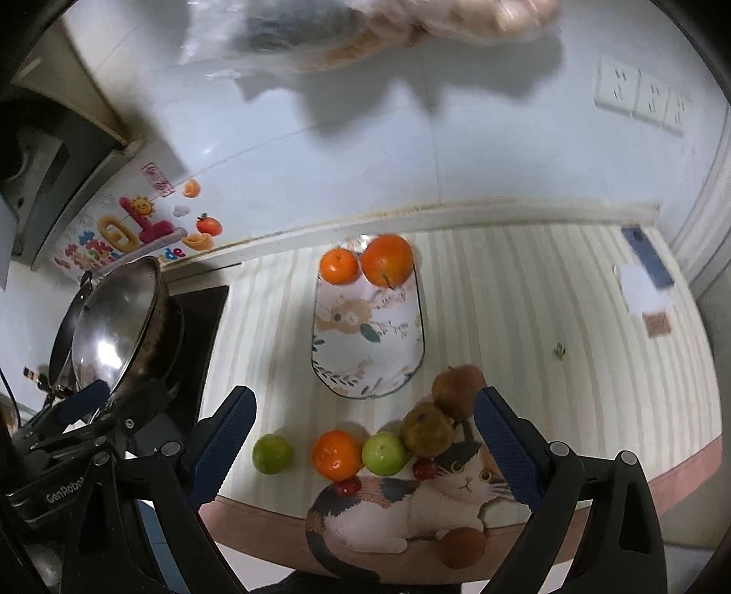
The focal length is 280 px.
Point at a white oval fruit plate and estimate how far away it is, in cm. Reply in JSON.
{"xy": [366, 328], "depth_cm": 41.2}
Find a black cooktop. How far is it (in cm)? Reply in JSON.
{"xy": [173, 423], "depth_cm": 41.3}
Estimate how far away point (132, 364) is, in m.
0.318
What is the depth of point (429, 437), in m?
0.272
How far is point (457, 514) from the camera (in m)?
0.262
